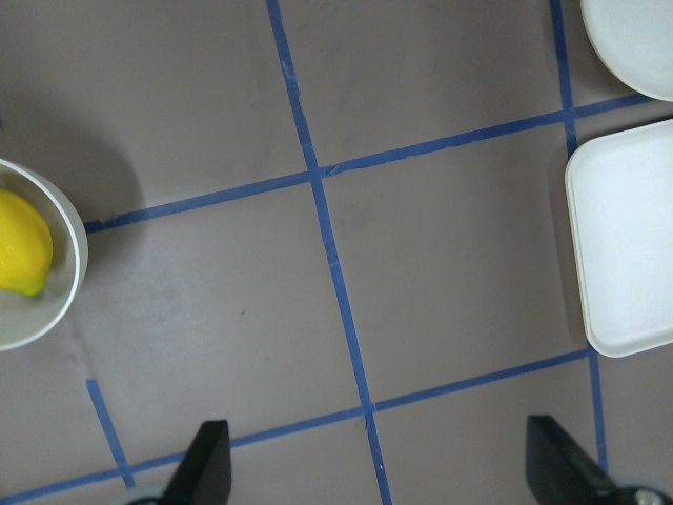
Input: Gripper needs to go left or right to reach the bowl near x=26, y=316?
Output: From what I can see, left.
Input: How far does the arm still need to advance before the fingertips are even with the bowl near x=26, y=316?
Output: Roughly 23.2 cm.
